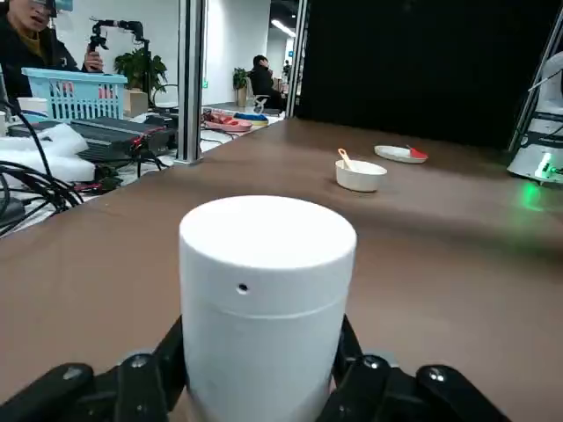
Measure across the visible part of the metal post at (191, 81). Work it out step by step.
Real size ≈ 4.7 cm
Edge pixels: (179, 81), (201, 82)
Size in pixels = √((201 − 179)² + (82 − 81)²) = 22 px
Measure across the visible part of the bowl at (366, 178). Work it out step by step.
Real size ≈ 10.7 cm
Edge pixels: (336, 175), (384, 175)
Size in pixels = 384 − 336 = 48 px
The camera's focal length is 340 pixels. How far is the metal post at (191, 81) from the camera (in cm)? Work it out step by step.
Depth = focal length × real size / size in pixels = 340 × 4.7 / 22 = 72.6 cm
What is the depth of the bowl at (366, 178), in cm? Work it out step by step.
Depth = focal length × real size / size in pixels = 340 × 10.7 / 48 = 75.8 cm
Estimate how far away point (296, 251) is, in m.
0.093
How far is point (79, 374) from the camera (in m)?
0.098
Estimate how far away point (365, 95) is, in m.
1.792
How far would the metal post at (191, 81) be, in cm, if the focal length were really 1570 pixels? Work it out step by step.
Depth = focal length × real size / size in pixels = 1570 × 4.7 / 22 = 335.4 cm
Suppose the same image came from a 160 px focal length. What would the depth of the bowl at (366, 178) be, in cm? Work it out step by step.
Depth = focal length × real size / size in pixels = 160 × 10.7 / 48 = 35.7 cm
